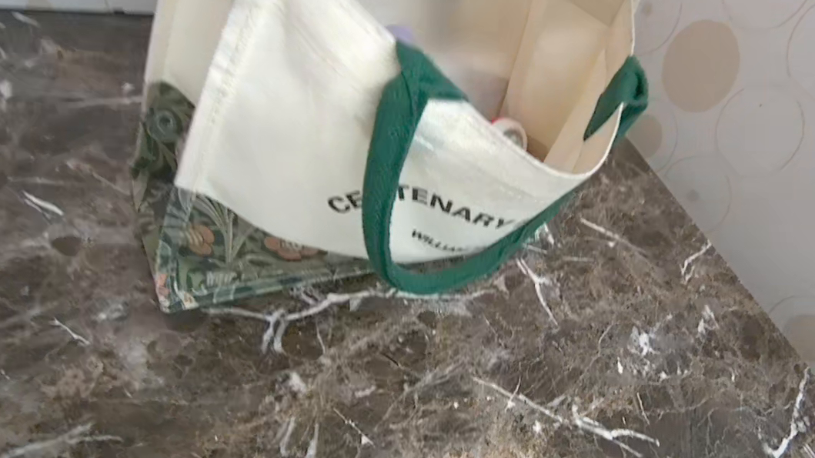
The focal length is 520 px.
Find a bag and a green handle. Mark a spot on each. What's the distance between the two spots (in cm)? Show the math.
Bag: pixel (312, 121), depth ≈ 23.8 cm
Green handle: pixel (419, 85), depth ≈ 20.6 cm
Offset in the image plane ≈ 5.2 cm
Depth offset = 23.8 - 20.6 = 3.2 cm
Straight-line distance = sqrt(offset in the image plane^2 + depth offset^2) = sqrt(5.2^2 + 3.2^2) = 6.1 cm
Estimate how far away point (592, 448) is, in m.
0.41
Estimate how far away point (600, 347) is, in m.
0.47
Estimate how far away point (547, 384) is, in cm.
42.5
